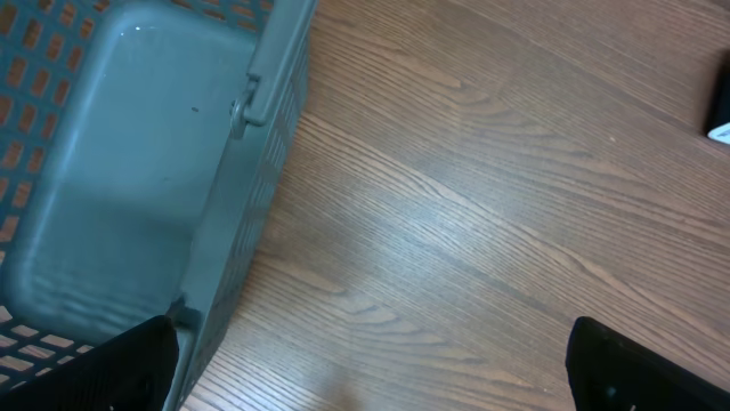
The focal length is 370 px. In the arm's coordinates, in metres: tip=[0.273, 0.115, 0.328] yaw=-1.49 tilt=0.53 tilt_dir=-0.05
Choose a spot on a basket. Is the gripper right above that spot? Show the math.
Basket: pixel (153, 89)
Where the gripper would land: (343, 254)
Error right in the picture ≈ -0.215 m
Error up in the picture ≈ 0.183 m
Picture right, in the arm's axes = (cos(yaw), sin(yaw)) = (cos(-1.49), sin(-1.49)) = (0.081, -0.997)
Picture up, in the arm's axes = (-sin(yaw), cos(yaw)) = (0.997, 0.081)
Move = error right * picture right + error up * picture up = -0.215 * (0.081, -0.997) + 0.183 * (0.997, 0.081) = (0.165, 0.229) m
Goal = tip + move = (0.273, 0.115) + (0.165, 0.229) = (0.438, 0.344) m
Distance to move = sqrt(0.165^2 + 0.229^2) = 0.282 m
Lined up (within 0.02 m)? 0.282 >= 0.02, so no
